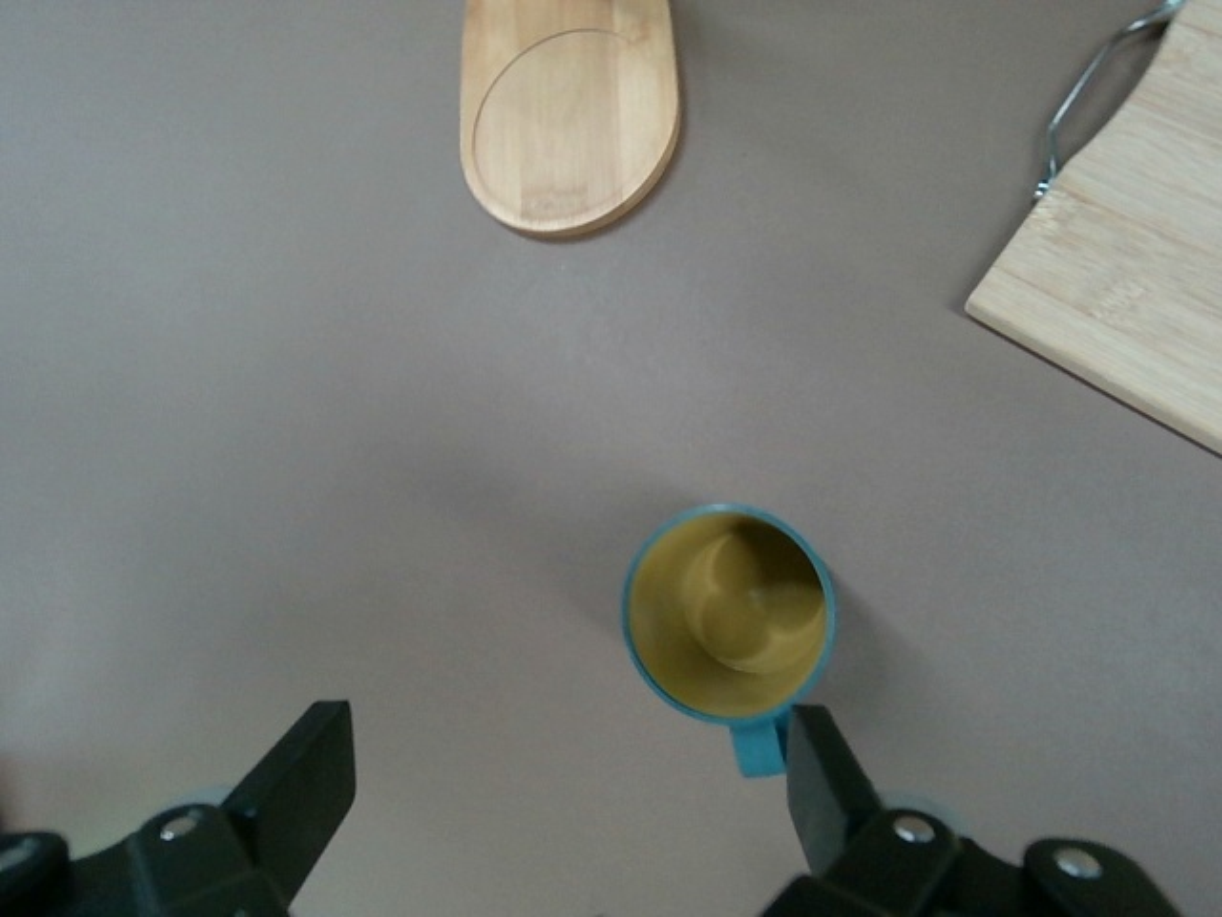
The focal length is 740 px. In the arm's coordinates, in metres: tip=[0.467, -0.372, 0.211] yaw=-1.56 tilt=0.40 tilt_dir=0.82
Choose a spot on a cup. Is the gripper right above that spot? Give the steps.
Cup: pixel (728, 591)
Going straight down, the gripper lands at: (720, 667)
Offset right in the picture ≈ 0.003 m
Offset up in the picture ≈ 0.036 m
Picture right, in the arm's axes = (cos(yaw), sin(yaw)) = (cos(-1.56), sin(-1.56)) = (0.011, -1.000)
Picture up, in the arm's axes = (-sin(yaw), cos(yaw)) = (1.000, 0.011)
Move = offset right · picture right + offset up · picture up = 0.003 · (0.011, -1.000) + 0.036 · (1.000, 0.011) = (0.036, -0.003) m
New position = tip + move = (0.467, -0.372) + (0.036, -0.003) = (0.503, -0.375) m
Distance to move = √(0.036² + (-0.003)²) = 0.036 m
Lined up (within 0.02 m)? 0.036 ≥ 0.02, so no
